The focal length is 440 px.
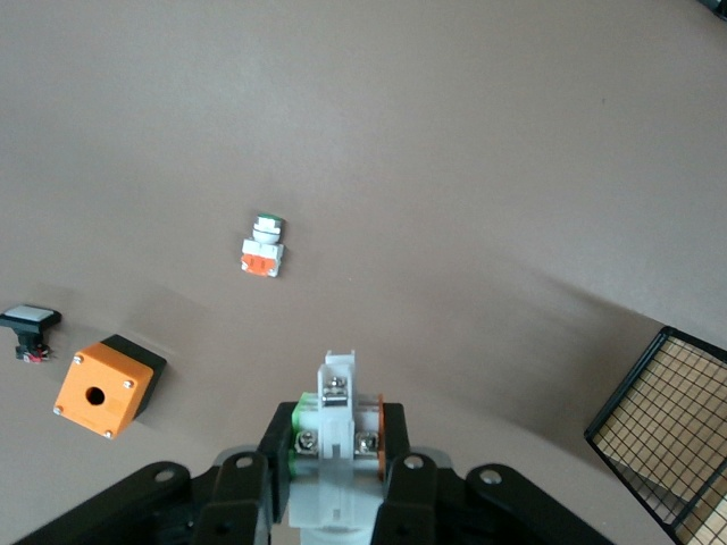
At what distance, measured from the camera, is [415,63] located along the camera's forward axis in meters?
0.449

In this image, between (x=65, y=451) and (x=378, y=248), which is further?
(x=65, y=451)

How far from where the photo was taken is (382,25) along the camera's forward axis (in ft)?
1.456

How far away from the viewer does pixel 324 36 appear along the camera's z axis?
1.469 feet

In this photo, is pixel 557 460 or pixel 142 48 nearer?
pixel 142 48

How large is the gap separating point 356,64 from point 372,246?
7.47 inches

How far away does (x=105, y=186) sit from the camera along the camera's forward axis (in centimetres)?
48.4

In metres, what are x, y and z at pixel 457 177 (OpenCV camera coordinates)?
(0.096, -0.106, 0.467)

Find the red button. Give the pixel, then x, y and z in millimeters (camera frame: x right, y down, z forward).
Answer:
[336,436], at (-10, 51, 141)

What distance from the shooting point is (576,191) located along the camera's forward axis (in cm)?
46.4

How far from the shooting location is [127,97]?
18.35 inches

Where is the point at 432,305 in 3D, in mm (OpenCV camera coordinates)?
(73, 32, 492)

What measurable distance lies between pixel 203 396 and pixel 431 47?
0.464 metres

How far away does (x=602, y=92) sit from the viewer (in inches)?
17.57

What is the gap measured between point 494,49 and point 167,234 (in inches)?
15.75

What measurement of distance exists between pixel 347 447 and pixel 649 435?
0.435 m

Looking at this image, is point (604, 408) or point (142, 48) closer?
point (142, 48)

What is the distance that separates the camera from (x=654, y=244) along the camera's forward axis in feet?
1.542
